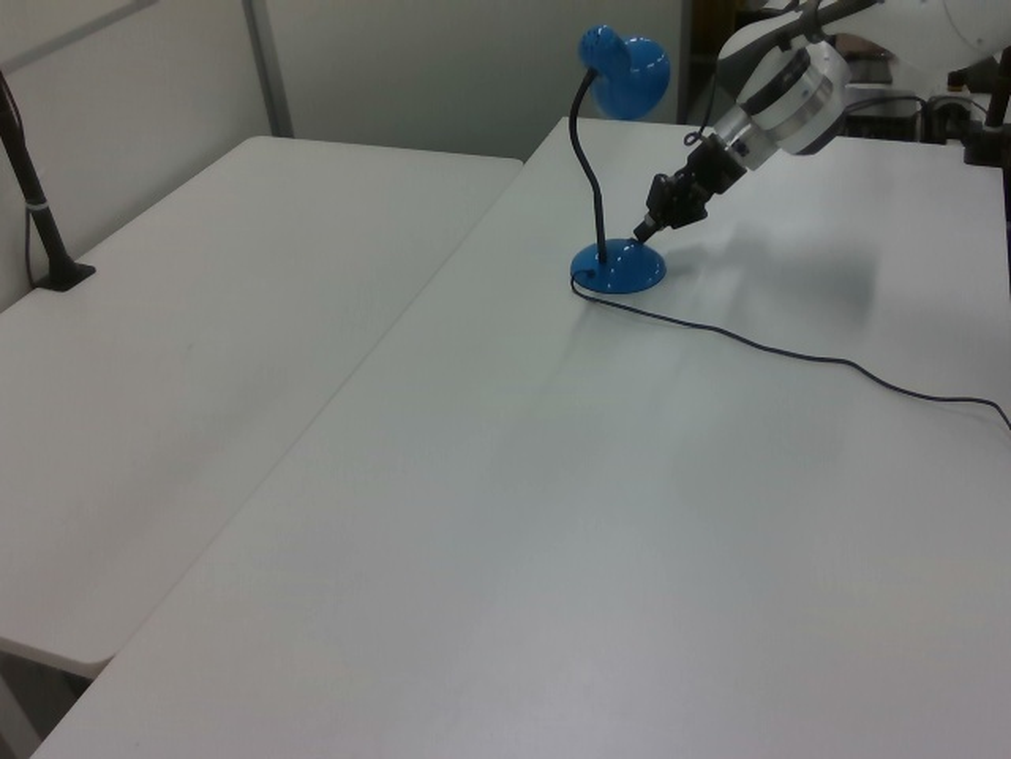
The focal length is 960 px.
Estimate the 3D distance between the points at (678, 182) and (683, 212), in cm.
5.7
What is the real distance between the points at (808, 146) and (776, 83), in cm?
9.3
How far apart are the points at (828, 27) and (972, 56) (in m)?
0.160
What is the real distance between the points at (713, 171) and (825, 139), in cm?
16.8
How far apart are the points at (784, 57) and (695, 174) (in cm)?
22.7
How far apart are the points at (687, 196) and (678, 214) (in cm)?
3.6
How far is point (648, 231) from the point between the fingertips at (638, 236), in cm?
2.2
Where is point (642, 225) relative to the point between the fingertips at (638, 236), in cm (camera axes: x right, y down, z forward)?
0.2, -1.4, -1.7
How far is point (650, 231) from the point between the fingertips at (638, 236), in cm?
2.2
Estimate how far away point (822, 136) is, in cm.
121.3
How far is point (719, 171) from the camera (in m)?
1.342
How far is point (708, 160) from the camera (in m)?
1.342
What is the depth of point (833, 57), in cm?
125.4
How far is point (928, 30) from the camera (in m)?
1.016
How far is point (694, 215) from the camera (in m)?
1.429
